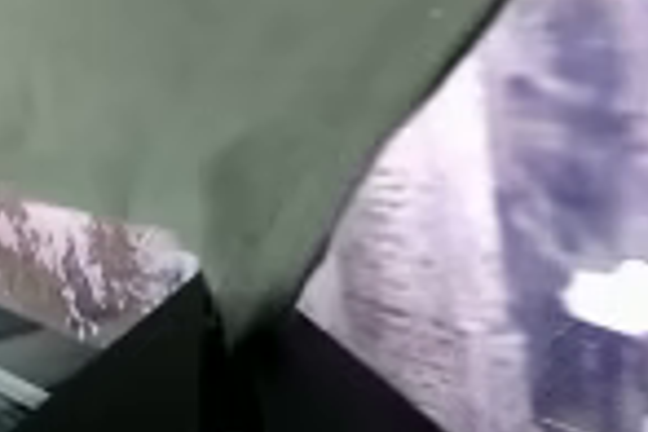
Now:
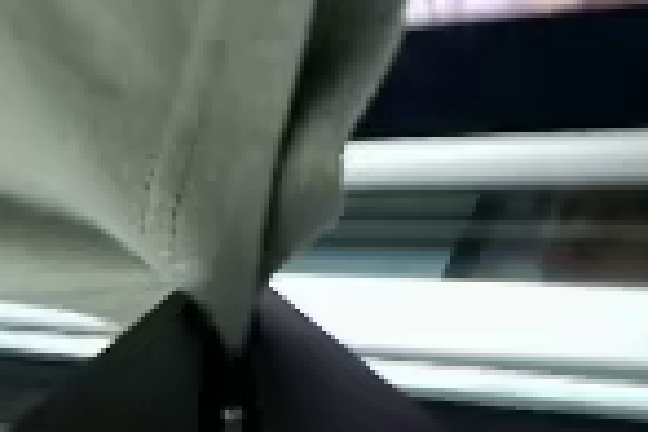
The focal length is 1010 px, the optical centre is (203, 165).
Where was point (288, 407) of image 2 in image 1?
on the gripper
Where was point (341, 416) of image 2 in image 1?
on the gripper
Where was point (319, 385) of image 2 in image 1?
on the gripper
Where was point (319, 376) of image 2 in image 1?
on the gripper
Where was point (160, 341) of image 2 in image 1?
on the gripper
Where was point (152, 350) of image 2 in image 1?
on the gripper
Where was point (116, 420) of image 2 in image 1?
on the gripper
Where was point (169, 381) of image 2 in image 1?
on the gripper
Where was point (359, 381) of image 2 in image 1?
on the gripper
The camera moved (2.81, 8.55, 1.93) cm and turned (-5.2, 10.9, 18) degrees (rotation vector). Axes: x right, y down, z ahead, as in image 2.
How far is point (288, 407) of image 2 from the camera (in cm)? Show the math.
Same point in image 1: it moves with the camera, so can't triangulate
Depth: about 11.3 cm
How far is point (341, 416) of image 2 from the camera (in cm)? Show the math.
Same point in image 1: it moves with the camera, so can't triangulate
Depth: about 11.0 cm
